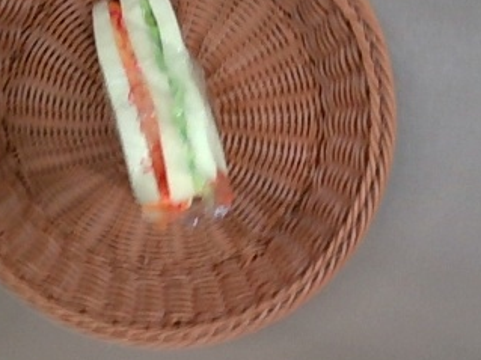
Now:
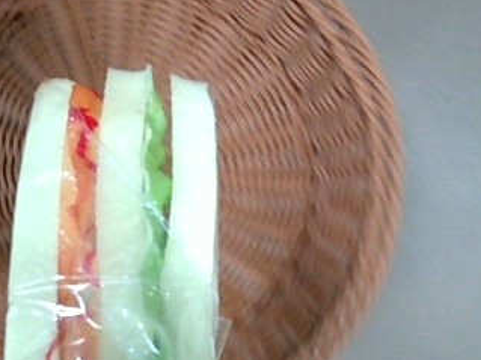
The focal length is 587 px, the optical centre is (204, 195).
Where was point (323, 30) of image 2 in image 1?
out of view
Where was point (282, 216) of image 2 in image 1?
[298, 125]
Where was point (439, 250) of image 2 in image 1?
[438, 125]
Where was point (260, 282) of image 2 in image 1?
[292, 185]
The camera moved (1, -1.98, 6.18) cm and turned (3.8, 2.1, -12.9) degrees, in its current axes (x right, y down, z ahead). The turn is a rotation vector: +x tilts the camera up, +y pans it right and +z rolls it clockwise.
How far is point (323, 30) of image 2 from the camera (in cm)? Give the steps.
In image 1: out of view, so can't triangulate
Depth ≈ 27.9 cm
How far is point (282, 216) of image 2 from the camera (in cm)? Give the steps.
In image 1: (298, 125)
Lens distortion: small
Without the rotation = (298, 125) rotated by (-3.8, -2.1, 12.9) degrees = (285, 184)
Disparity in y = 184 - 216 = -32 px
Pixels from centre = 184 - 195 = -11 px
Depth = (focal length * move down - pixels from centre * move ahead) / disparity = (587 * (-1.98) - (-11) * 6.18) / (-32) = (-1162.26 - (-67.98)) / (-32) = -1094.28 / (-32) = 34.2 cm
